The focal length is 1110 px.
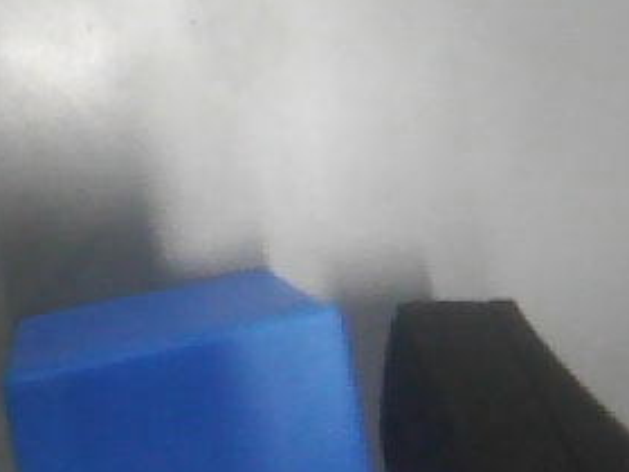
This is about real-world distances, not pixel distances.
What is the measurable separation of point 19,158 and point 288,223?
1.47 inches

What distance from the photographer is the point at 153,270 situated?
147 mm

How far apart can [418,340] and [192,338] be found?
2.2cm

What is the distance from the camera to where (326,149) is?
152mm

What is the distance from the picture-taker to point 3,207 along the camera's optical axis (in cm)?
14.1

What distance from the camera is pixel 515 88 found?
6.26 inches

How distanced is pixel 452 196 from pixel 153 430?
0.063 metres

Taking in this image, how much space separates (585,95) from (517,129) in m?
0.011

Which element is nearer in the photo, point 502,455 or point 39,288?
point 502,455

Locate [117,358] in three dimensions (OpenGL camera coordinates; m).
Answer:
(-0.019, -0.012, -0.110)

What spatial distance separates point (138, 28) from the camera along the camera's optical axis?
0.143 meters

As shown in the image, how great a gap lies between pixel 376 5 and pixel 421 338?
0.057 m

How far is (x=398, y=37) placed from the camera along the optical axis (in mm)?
154

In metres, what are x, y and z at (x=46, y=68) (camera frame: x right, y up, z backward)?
(-0.035, 0.022, -0.140)

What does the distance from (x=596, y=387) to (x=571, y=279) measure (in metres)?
0.016

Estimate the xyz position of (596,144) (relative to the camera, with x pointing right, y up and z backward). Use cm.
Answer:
(3.9, 1.3, -16.3)

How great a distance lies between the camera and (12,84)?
0.457 ft

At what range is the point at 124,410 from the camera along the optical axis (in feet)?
0.362

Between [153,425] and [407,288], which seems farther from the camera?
[407,288]

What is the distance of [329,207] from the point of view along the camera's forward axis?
0.153m
